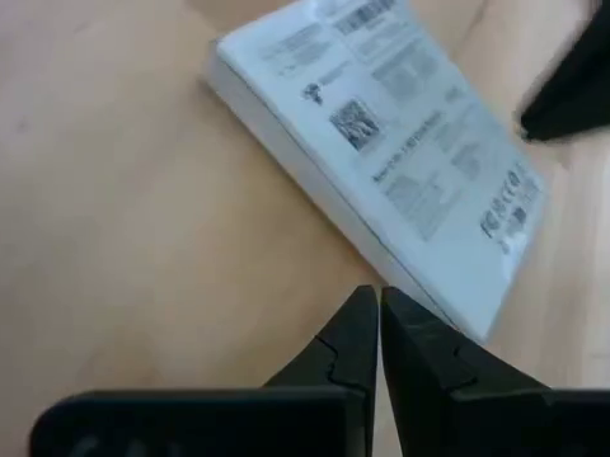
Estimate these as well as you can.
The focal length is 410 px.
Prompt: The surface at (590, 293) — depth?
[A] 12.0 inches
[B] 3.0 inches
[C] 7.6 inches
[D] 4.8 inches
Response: [C]

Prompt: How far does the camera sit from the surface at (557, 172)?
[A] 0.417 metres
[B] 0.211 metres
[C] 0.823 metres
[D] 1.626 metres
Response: [B]

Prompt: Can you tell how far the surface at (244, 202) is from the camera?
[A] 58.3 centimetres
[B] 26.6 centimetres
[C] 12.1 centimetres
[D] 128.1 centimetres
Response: [C]

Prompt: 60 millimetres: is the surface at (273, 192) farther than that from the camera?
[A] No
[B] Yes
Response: [B]

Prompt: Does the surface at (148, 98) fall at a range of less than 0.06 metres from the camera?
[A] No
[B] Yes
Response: [A]

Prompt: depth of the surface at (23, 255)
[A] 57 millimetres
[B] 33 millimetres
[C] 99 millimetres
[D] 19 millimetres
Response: [C]

